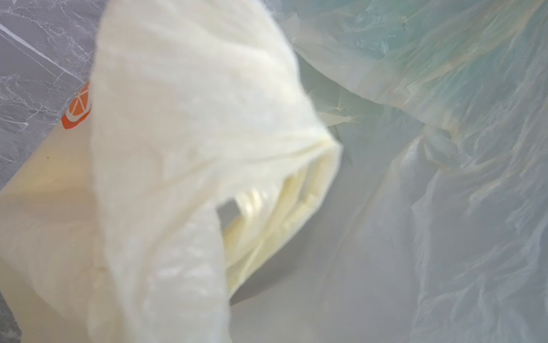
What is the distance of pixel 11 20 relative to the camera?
0.285 meters

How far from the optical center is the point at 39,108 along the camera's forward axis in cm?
26.4

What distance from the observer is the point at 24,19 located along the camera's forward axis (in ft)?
0.959

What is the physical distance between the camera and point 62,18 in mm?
310

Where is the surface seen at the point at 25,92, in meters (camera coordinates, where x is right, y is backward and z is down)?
(-0.237, -0.264, -0.071)

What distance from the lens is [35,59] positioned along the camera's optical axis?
28.1cm

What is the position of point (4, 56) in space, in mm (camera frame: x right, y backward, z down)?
(-267, -269, -108)

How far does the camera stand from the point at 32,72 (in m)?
0.274

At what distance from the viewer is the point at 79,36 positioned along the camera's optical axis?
12.20 inches

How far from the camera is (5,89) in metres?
0.257

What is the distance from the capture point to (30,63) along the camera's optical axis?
277 mm

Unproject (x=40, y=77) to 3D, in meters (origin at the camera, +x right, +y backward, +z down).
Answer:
(-0.229, -0.276, -0.087)
